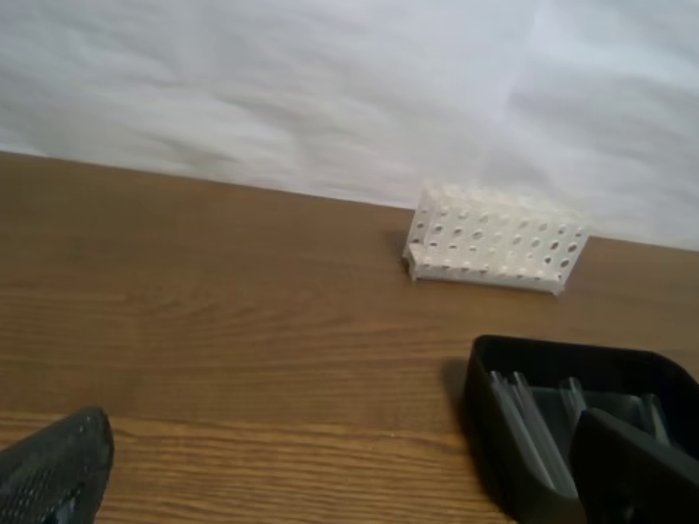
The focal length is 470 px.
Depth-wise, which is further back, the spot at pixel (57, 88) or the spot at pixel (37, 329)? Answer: the spot at pixel (57, 88)
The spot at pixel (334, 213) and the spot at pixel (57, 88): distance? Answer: 0.356 metres
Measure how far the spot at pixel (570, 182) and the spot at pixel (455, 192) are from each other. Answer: 0.277 metres
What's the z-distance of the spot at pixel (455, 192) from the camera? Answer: 0.484 metres
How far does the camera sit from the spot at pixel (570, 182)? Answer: 0.668 metres
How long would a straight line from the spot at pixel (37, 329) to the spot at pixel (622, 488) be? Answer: 0.365 metres
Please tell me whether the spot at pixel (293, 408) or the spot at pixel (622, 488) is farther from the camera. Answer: the spot at pixel (293, 408)
